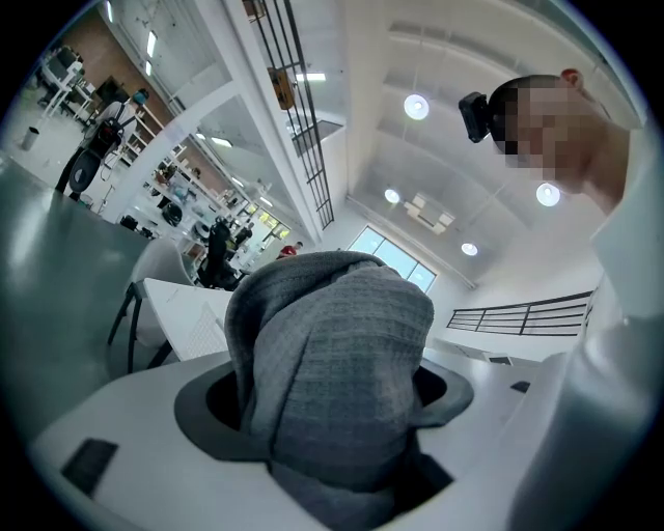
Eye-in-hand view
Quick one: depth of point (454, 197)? About 394.5 centimetres.
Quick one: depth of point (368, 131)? About 393.5 centimetres.
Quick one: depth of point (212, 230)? About 155.9 centimetres.
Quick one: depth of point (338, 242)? About 611.2 centimetres.
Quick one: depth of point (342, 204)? About 638.7 centimetres.
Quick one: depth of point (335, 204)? About 588.4 centimetres.
